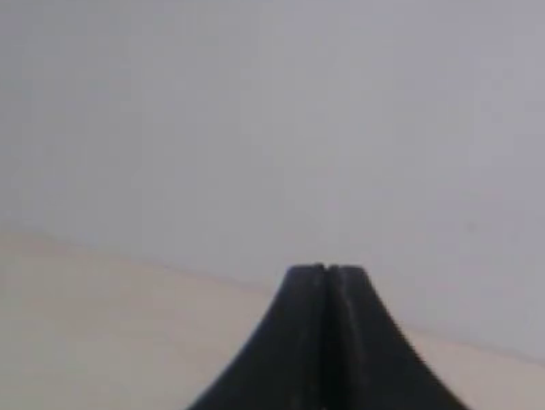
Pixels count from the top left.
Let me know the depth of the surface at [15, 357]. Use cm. 54.3 cm
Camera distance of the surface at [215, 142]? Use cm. 67.0 cm
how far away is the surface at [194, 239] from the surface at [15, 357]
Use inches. 8.5 in
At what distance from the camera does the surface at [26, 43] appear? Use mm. 661 mm
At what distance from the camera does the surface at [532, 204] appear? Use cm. 64.9 cm
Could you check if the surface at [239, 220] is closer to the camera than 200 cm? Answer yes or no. yes
